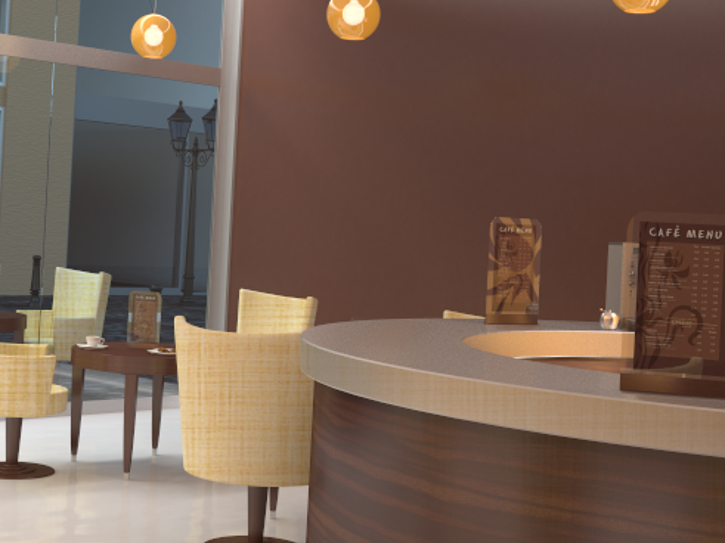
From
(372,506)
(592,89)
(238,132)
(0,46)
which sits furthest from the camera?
(238,132)

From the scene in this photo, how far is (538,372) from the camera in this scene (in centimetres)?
337

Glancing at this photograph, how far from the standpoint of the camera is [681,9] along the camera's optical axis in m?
7.17

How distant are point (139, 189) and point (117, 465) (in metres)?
2.70

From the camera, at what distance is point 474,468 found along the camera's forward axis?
3189 millimetres

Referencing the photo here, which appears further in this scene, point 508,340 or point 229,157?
point 229,157

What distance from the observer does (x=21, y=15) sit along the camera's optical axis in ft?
28.8

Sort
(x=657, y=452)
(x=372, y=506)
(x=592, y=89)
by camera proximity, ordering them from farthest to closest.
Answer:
(x=592, y=89) → (x=372, y=506) → (x=657, y=452)

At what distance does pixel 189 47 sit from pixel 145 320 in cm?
306

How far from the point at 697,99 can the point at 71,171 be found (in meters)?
4.39

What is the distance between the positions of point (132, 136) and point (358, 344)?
6.04m

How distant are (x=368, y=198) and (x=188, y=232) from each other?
5.26ft

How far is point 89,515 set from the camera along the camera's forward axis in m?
6.27

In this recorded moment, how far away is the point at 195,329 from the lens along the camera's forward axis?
18.1 ft

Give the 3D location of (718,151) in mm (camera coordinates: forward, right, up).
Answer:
(6912, 1838, 628)

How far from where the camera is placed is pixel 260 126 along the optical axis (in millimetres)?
10001

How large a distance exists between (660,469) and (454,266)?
5.72 m

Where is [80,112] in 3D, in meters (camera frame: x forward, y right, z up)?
(9.19, -2.01, 1.13)

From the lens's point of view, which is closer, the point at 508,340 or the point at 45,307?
the point at 508,340

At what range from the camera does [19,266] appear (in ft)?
29.2

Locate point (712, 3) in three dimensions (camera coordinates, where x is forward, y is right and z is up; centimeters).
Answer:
(697, 183, 141)

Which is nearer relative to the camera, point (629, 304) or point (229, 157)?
point (629, 304)

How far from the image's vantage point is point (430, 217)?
8.79 metres
